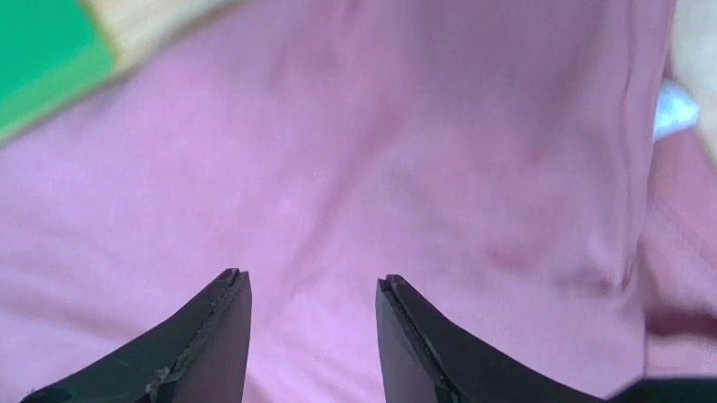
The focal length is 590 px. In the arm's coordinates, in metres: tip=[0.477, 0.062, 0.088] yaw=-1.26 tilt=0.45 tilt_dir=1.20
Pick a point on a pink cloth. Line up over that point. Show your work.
Pink cloth: at (391, 127)
Spot straight below the gripper: (385, 149)
Error right in the picture ≈ 0.001 m
Error up in the picture ≈ 0.009 m
Picture right, in the arm's axes = (cos(yaw), sin(yaw)) = (cos(-1.26), sin(-1.26)) = (0.306, -0.952)
Picture up, in the arm's axes = (-sin(yaw), cos(yaw)) = (0.952, 0.306)
Move = error right × picture right + error up × picture up = 0.001 × (0.306, -0.952) + 0.009 × (0.952, 0.306) = (0.009, 0.002) m
Target = tip + move = (0.477, 0.062) + (0.009, 0.002) = (0.486, 0.064) m
Distance to move = √(0.009² + 0.002²) = 0.009 m
Already lined up (within 0.02 m)? 0.009 < 0.02, so yes
